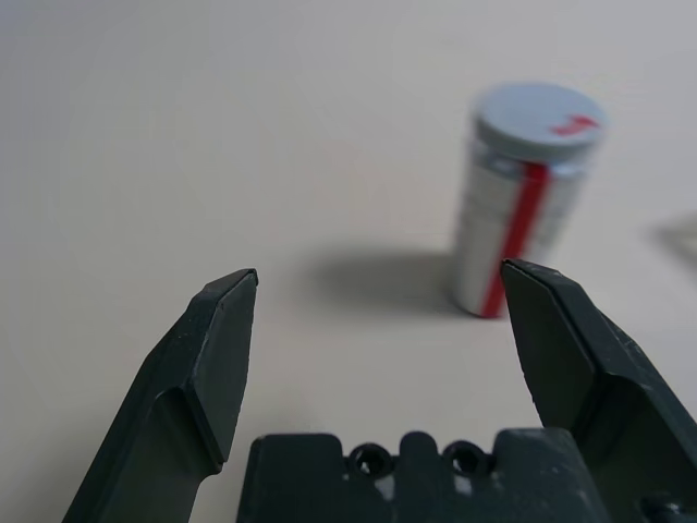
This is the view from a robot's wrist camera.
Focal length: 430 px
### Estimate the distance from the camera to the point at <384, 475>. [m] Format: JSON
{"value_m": 0.060}

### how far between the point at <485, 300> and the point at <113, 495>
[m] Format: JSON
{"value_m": 0.198}

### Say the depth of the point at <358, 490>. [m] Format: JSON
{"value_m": 0.058}

